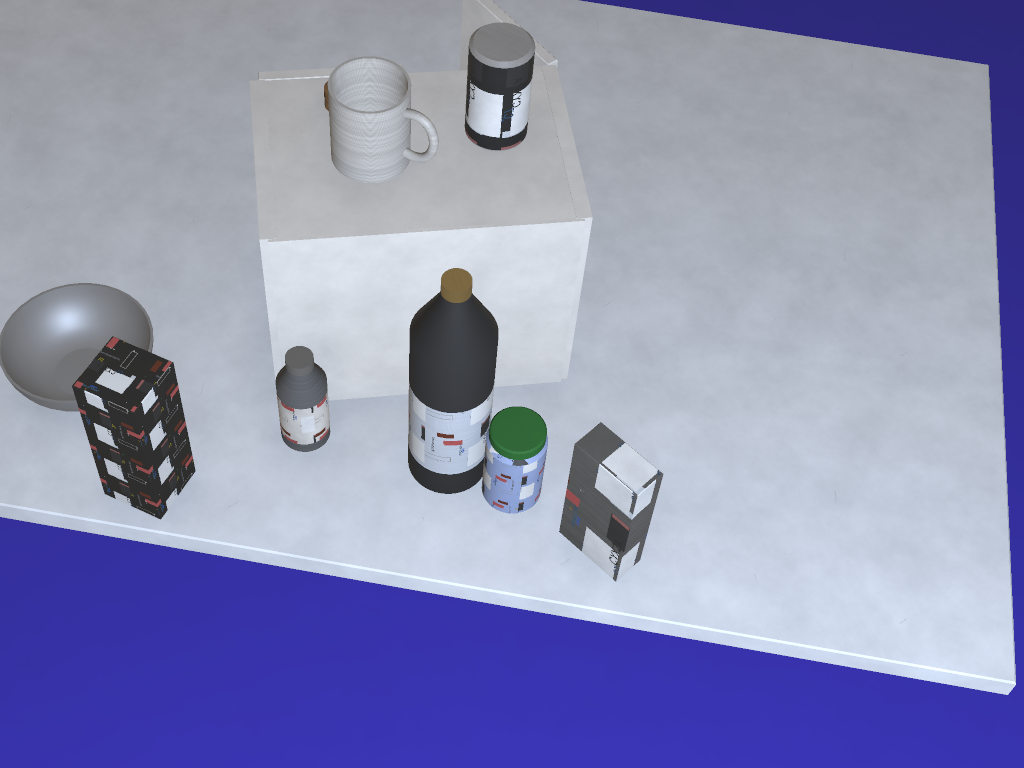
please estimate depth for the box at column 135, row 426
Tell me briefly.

Depth: 1.43 meters.

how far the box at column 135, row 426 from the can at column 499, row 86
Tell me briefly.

approx 0.49 meters

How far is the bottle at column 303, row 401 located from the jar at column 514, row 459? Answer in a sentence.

It comes to 0.23 meters.

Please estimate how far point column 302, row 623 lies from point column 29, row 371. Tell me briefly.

Around 0.75 meters.

